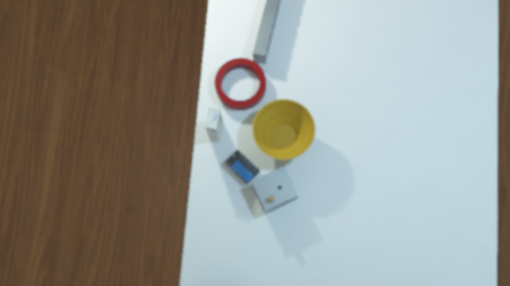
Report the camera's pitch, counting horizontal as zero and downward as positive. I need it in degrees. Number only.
75
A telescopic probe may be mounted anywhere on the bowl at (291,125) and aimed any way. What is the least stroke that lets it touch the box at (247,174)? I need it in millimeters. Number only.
38
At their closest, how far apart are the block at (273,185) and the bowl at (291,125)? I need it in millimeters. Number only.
14
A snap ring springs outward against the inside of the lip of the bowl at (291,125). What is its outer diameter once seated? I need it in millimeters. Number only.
114
